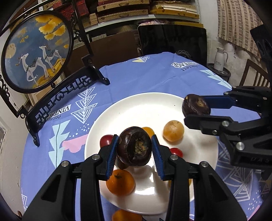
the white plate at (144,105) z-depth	10.2 inches
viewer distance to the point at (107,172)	2.5 inches
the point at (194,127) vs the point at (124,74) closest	the point at (194,127)
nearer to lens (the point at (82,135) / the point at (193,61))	the point at (82,135)
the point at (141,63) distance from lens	18.8 inches
